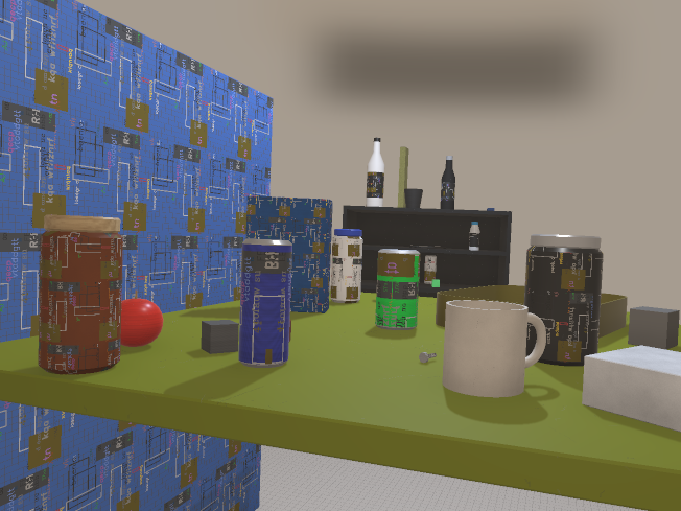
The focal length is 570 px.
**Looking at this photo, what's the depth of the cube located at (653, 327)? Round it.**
Around 31 in.

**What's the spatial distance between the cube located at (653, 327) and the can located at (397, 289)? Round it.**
Around 15 in.

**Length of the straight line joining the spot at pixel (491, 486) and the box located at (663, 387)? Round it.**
Around 55 in.

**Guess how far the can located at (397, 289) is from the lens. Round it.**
Around 34 in.

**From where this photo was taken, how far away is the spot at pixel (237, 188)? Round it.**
Around 54 in.

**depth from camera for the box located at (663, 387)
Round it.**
Around 17 in.

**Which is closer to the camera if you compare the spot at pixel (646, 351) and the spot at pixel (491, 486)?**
The spot at pixel (646, 351).

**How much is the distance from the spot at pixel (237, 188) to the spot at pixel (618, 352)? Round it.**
Around 41 in.

